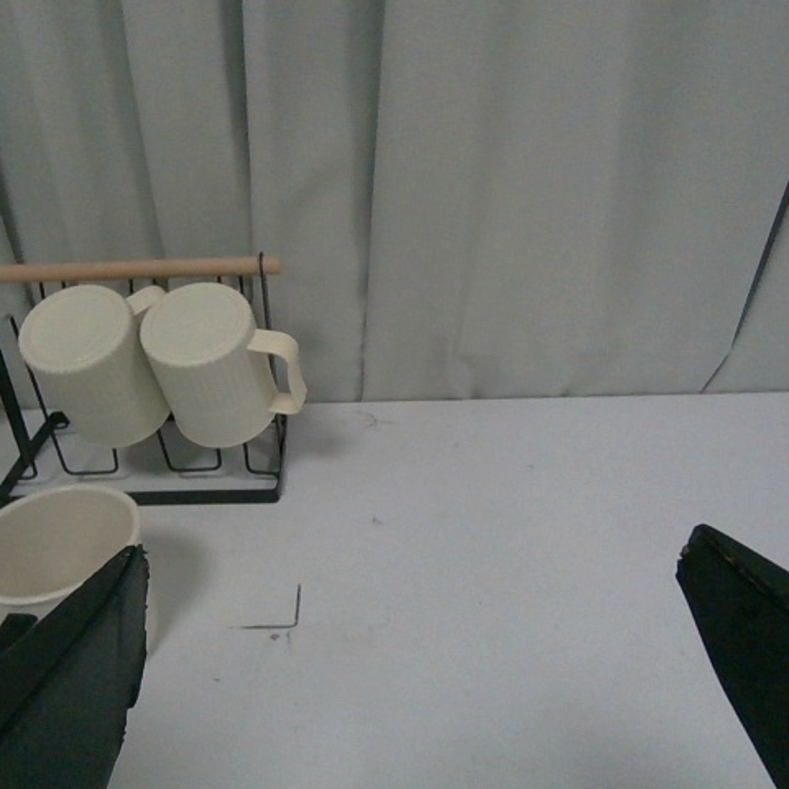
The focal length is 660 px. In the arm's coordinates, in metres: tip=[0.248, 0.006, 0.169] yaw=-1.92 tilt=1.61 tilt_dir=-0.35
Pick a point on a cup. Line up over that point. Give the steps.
Cup: at (55, 551)
Where the gripper would land: below the image
Gap right in the image ≈ -0.195 m
Gap up in the image ≈ 0.247 m
Image right, in the arm's axes = (cos(yaw), sin(yaw)) = (cos(-1.92), sin(-1.92)) = (-0.342, -0.940)
Image up, in the arm's axes = (-sin(yaw), cos(yaw)) = (0.940, -0.342)
Move = gap right × image right + gap up × image up = -0.195 × (-0.342, -0.940) + 0.247 × (0.940, -0.342) = (0.299, 0.099) m
Target = tip + move = (0.248, 0.006) + (0.299, 0.099) = (0.547, 0.105) m
Distance to move = √(0.299² + 0.099²) = 0.315 m
Already lined up (within 0.02 m)? 0.315 ≥ 0.02, so no
